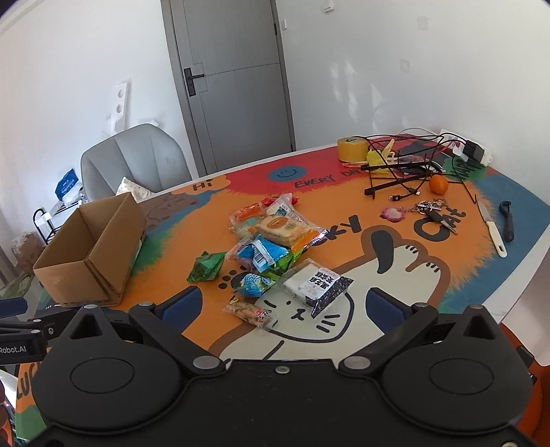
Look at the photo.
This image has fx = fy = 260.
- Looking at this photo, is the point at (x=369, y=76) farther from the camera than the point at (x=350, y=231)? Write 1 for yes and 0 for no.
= 1
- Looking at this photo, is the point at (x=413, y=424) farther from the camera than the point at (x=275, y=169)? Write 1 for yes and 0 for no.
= 0
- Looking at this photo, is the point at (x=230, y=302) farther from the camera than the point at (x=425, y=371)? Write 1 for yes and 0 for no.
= 1
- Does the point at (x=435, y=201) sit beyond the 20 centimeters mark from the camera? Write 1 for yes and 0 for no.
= 1
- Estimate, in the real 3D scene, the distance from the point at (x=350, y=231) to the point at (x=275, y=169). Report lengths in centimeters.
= 31.8
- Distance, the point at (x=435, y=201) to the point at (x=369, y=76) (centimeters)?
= 80.7
